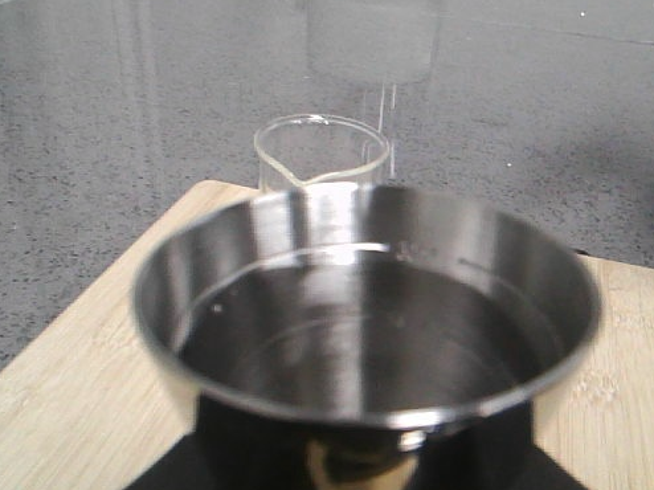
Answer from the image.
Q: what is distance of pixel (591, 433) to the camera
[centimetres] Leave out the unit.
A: 21.1
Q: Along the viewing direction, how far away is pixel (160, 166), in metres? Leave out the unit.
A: 0.381
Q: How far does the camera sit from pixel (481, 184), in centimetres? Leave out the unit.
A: 38.5
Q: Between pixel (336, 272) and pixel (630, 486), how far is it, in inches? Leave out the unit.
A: 5.5
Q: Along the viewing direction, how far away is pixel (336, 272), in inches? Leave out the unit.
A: 4.3
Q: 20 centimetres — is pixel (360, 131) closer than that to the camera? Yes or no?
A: no
